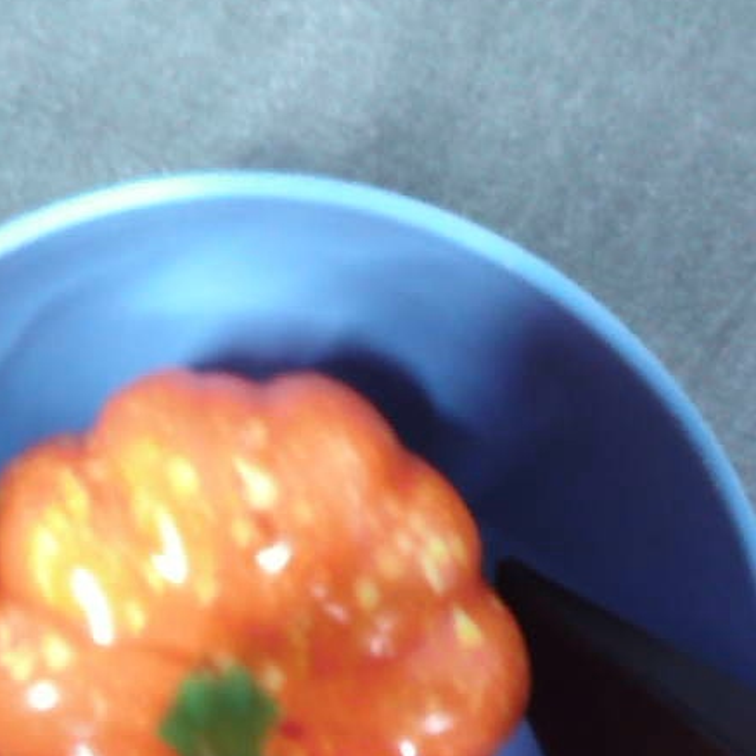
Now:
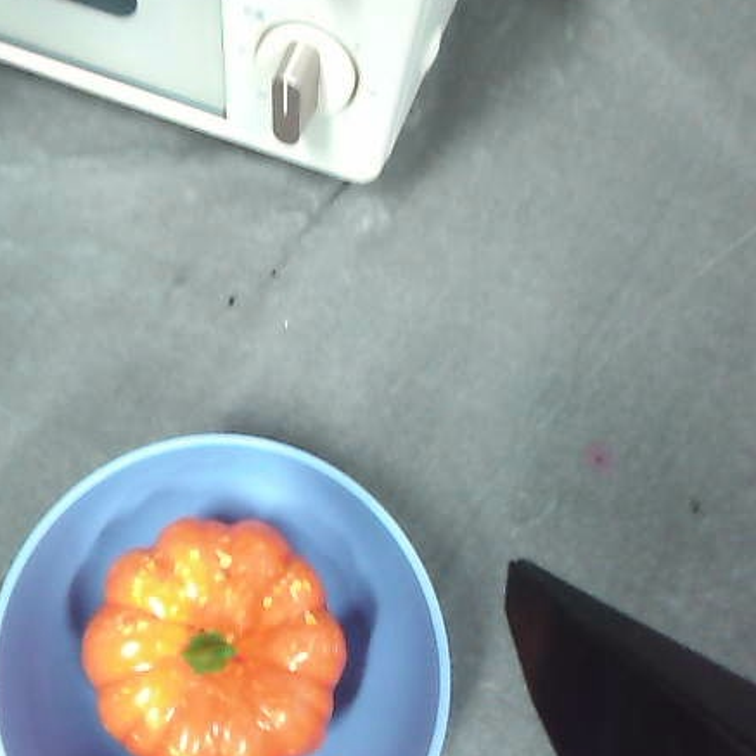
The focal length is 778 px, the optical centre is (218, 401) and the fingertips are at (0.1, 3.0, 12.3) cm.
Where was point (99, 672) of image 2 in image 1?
out of view
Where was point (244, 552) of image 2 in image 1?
[306, 468]
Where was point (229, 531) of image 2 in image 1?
[263, 410]
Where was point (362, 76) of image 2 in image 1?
out of view
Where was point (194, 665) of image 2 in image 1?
[189, 754]
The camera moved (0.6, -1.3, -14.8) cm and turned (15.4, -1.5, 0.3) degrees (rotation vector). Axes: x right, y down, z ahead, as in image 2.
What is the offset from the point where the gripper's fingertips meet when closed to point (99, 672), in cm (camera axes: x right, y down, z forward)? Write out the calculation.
In image 1: out of view, so can't triangulate
Depth by eye ≈ 23.4 cm
Right of the camera = (x − centre x) × depth / focal length = (99 − 218) × 23.4 / 778 = -3.6 cm
Down from the camera = (y − centre y) × depth / focal length = (672 − 401) × 23.4 / 778 = 8.2 cm
From the fingertips = (right, down, depth) − fingertips = (-3.6, 8.2, 23.4) − (0.1, 3.0, 12.3) = (-3.7, 5.2, 11.1) cm
Between the fingers? no
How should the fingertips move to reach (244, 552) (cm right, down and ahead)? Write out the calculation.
In image 1: (306, 468)
Lens distortion: small
Without the rotation = (306, 468) rotated by (-15.4, 1.5, -0.3) degrees = (334, 689)
Parallax in y = 689 − 552 = 137 px
Pixels from centre = 689 − 401 = 288 px
Depth = (focal length × move down − pixels from centre × move ahead) / parallax = (778 × (-1.3) − 288 × (-14.8)) / 137 = (-1011.4 − (-4262.4)) / 137 = 3251 / 137 = 23.7 cm
Right of the camera = (x − centre x) × depth / focal length = (244 − 218) × 23.7 / 778 = 0.8 cm
Down from the camera = (y − centre y) × depth / focal length = (552 − 401) × 23.7 / 778 = 4.6 cm
From the fingertips = (right, down, depth) − fingertips = (0.8, 4.6, 23.7) − (0.1, 3.0, 12.3) = (0.7, 1.6, 11.4) cm
Between the fingers? no
